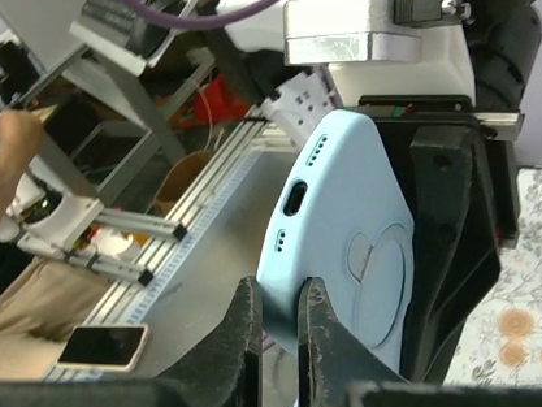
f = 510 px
**Is the separation between the spot at x=459, y=307 and the camera under 13 in?
(1) No (2) Yes**
2

**Is the separation between the spot at x=489, y=86 and the camera under 20 in?
(1) No (2) Yes**
2

**Is the separation between the spot at x=359, y=299 and the camera under 10 in?
(1) Yes (2) No**
1

**Is the separation between the spot at x=499, y=167 and the camera under 6 in?
(1) No (2) Yes**
1

**Is the separation between the spot at x=215, y=77 and the camera under 90 in?
(1) Yes (2) No**
2

